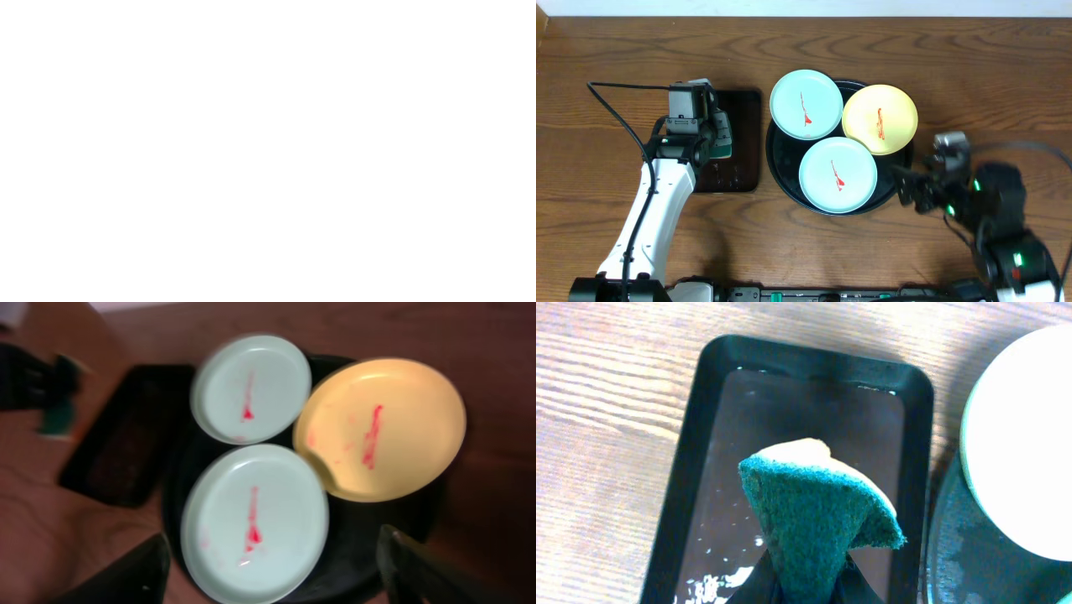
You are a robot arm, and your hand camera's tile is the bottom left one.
(1) Say how far the tool tip is from the round black tray @ (344, 545). Measure in cm. No need to be exact. Number only.
Solution: 23
(2) Euclidean distance, fingertips → the pale yellow plate @ (381, 428), in cm? No need to be exact. Number only.
Solution: 27
(3) Do you know how far the fingertips are from the light blue plate @ (256, 522), in cm? No need to be exact. Number only.
Solution: 24
